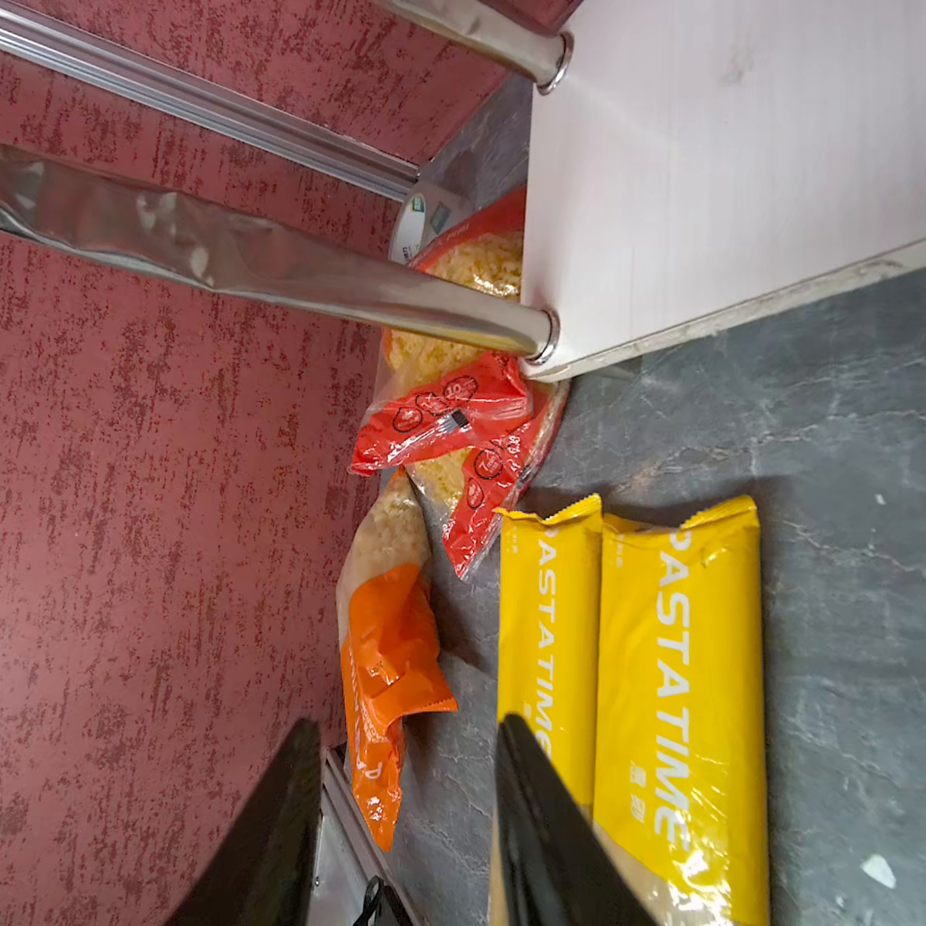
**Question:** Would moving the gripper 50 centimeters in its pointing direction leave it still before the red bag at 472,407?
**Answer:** No.

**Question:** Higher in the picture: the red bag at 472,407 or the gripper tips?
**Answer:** The red bag at 472,407.

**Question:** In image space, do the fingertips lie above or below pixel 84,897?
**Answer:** Above.

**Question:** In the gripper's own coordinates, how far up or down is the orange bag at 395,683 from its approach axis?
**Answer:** 23.4 centimeters down.

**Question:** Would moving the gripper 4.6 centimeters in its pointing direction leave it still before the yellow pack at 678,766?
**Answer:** Yes.

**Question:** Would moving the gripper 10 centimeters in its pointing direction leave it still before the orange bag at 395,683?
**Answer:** Yes.

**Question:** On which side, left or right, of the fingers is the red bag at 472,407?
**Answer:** Right.

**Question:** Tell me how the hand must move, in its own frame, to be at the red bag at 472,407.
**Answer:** 4.8 centimeters right, 3.3 centimeters down, 23.1 centimeters forward.

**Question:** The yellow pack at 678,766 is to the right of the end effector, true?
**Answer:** Yes.

